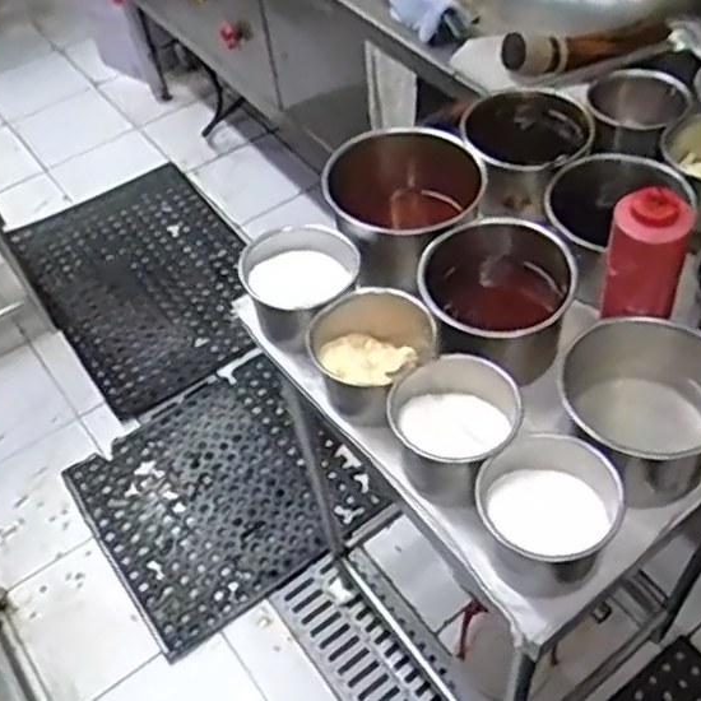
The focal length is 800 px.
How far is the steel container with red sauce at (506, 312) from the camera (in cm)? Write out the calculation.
Edge pixels: (518, 218), (518, 384)
Actual span: about 16.7 cm
Span in the image = 384 - 218 = 166 px
Depth = focal length * actual span / span in the image = 800 * 16.7 / 166 = 80.5 cm
